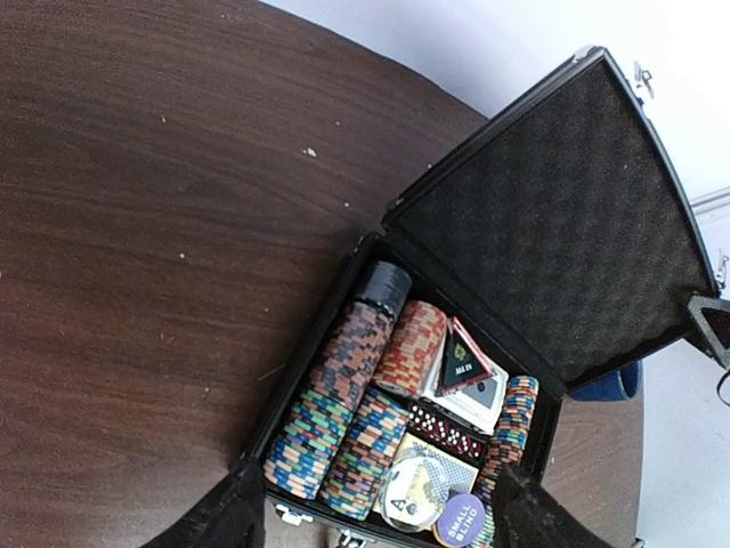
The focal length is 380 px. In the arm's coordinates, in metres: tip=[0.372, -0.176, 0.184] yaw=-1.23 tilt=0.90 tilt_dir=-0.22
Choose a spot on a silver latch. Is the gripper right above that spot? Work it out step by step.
Silver latch: pixel (288, 514)
Going straight down, the gripper lands at: (232, 430)
Gap right in the image ≈ 0.029 m
Gap up in the image ≈ -0.052 m
Image right, in the arm's axes = (cos(yaw), sin(yaw)) = (cos(-1.23), sin(-1.23)) = (0.334, -0.942)
Image up, in the arm's axes = (-sin(yaw), cos(yaw)) = (0.942, 0.334)
Move = gap right · image right + gap up · image up = 0.029 · (0.334, -0.942) + (-0.052) · (0.942, 0.334) = (-0.039, -0.045) m
New position = tip + move = (0.372, -0.176) + (-0.039, -0.045) = (0.333, -0.221) m
Distance to move = √((-0.039)² + (-0.045)²) = 0.060 m
Lined up (within 0.02 m)? 0.060 ≥ 0.02, so no
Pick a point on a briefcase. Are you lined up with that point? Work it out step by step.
Briefcase: pixel (551, 234)
Going straight down, the gripper lands at: (232, 430)
Gap right in the image ≈ 0.196 m
Gap up in the image ≈ 0.146 m
Image right, in the arm's axes = (cos(yaw), sin(yaw)) = (cos(-1.23), sin(-1.23)) = (0.334, -0.942)
Image up, in the arm's axes = (-sin(yaw), cos(yaw)) = (0.942, 0.334)
Move = gap right · image right + gap up · image up = 0.196 · (0.334, -0.942) + 0.146 · (0.942, 0.334) = (0.203, -0.136) m
New position = tip + move = (0.372, -0.176) + (0.203, -0.136) = (0.575, -0.312) m
Distance to move = √(0.203² + (-0.136)²) = 0.244 m
Lined up (within 0.02 m)? 0.244 ≥ 0.02, so no
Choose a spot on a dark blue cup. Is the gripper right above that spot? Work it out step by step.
Dark blue cup: pixel (619, 385)
Going straight down, the gripper lands at: (232, 430)
Gap right in the image ≈ 0.408 m
Gap up in the image ≈ 0.027 m
Image right, in the arm's axes = (cos(yaw), sin(yaw)) = (cos(-1.23), sin(-1.23)) = (0.334, -0.942)
Image up, in the arm's axes = (-sin(yaw), cos(yaw)) = (0.942, 0.334)
Move = gap right · image right + gap up · image up = 0.408 · (0.334, -0.942) + 0.027 · (0.942, 0.334) = (0.162, -0.375) m
New position = tip + move = (0.372, -0.176) + (0.162, -0.375) = (0.534, -0.551) m
Distance to move = √(0.162² + (-0.375)²) = 0.408 m
Lined up (within 0.02 m)? 0.408 ≥ 0.02, so no
